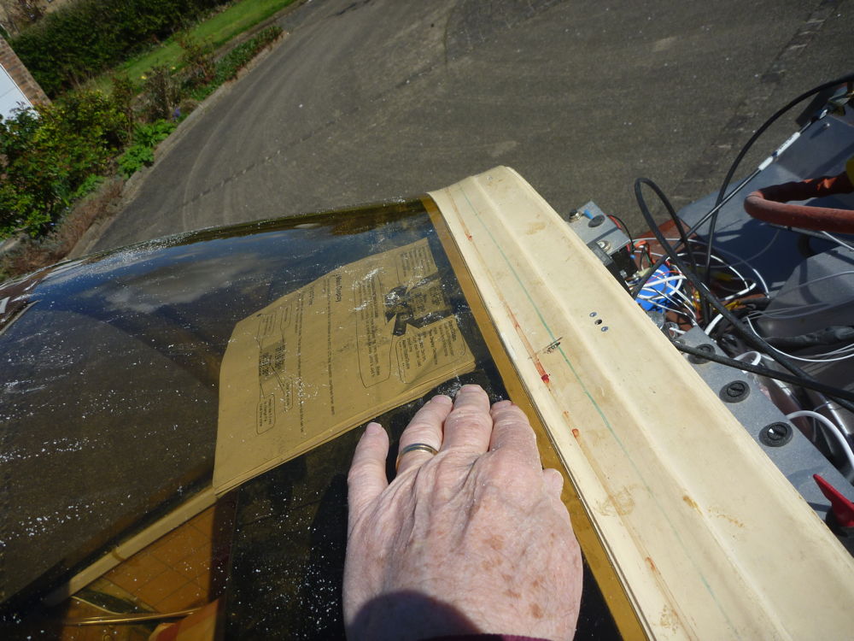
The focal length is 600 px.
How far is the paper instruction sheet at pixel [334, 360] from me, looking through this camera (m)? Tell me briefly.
I'd estimate 0.383 meters.
